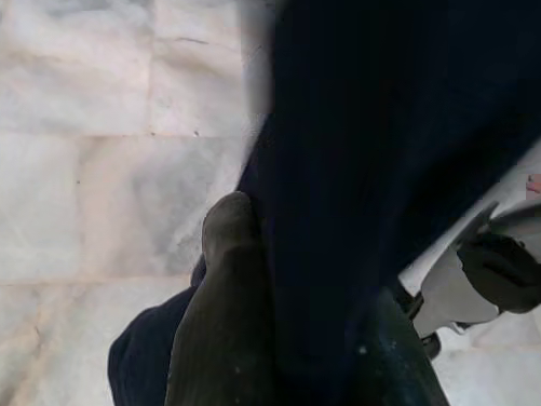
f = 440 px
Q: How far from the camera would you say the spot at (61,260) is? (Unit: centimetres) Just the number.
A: 69
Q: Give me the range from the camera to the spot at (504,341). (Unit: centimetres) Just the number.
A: 85
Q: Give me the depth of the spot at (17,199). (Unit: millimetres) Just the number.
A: 707
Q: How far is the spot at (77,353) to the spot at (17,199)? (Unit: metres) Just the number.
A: 0.27
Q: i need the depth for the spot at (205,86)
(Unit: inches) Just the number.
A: 33
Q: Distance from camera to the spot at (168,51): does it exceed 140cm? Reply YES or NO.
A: NO.
